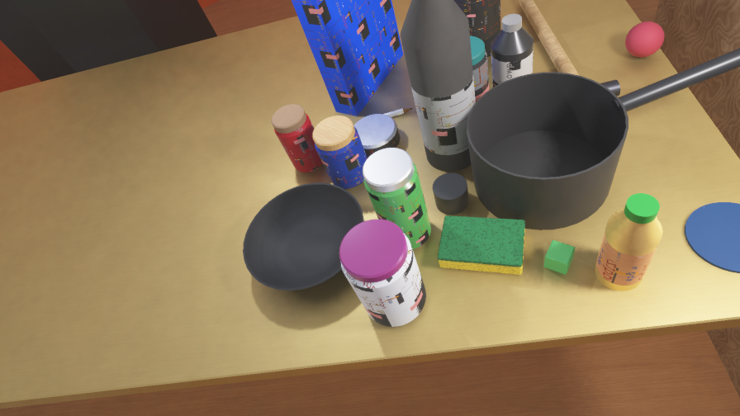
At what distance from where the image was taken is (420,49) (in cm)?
56.9

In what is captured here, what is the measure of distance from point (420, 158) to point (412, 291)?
0.29m

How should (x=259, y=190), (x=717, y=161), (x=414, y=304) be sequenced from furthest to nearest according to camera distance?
1. (x=259, y=190)
2. (x=717, y=161)
3. (x=414, y=304)

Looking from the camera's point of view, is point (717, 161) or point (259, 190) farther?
point (259, 190)

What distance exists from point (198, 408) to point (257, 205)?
0.97 metres

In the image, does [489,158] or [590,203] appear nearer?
[590,203]

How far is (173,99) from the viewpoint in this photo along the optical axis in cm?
107.9

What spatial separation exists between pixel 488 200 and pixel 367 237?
0.709 feet

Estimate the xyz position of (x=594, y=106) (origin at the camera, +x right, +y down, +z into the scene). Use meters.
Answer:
(0.318, -0.144, 0.650)

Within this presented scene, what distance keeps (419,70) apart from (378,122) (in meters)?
0.21

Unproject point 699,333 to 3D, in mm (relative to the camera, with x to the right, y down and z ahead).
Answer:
(886, 338, 1231)

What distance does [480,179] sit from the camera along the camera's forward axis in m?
0.64

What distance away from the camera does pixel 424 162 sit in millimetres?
769

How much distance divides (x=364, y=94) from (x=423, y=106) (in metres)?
0.26

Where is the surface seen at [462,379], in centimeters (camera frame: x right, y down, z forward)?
(26.3, 49.0, 131.1)

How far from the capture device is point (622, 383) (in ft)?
3.96

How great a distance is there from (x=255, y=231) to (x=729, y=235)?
64.5 cm

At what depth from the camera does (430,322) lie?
601 mm

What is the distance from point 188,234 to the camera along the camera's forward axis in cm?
80.5

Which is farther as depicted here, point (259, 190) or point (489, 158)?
point (259, 190)

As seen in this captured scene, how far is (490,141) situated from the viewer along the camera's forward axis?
2.418ft

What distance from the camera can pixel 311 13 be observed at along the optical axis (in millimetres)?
724

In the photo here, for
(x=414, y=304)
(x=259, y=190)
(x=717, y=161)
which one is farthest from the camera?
(x=259, y=190)
